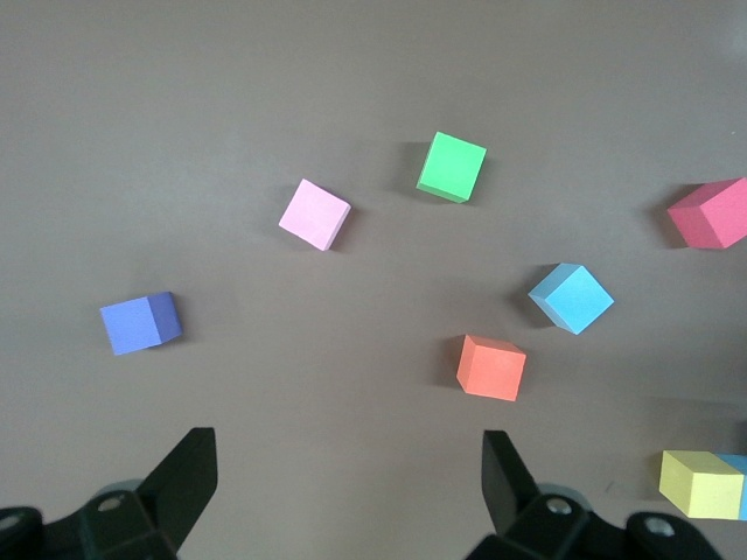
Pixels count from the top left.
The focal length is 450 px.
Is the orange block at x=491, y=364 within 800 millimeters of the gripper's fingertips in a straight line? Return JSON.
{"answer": true}
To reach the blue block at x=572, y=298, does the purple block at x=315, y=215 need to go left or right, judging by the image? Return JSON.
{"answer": "right"}
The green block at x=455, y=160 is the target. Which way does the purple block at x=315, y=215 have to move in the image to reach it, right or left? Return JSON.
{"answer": "right"}
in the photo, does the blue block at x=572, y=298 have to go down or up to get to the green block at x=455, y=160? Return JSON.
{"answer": "up"}
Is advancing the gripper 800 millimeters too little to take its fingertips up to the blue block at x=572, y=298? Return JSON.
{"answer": false}
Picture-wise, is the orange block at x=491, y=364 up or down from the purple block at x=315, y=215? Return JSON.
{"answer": "down"}
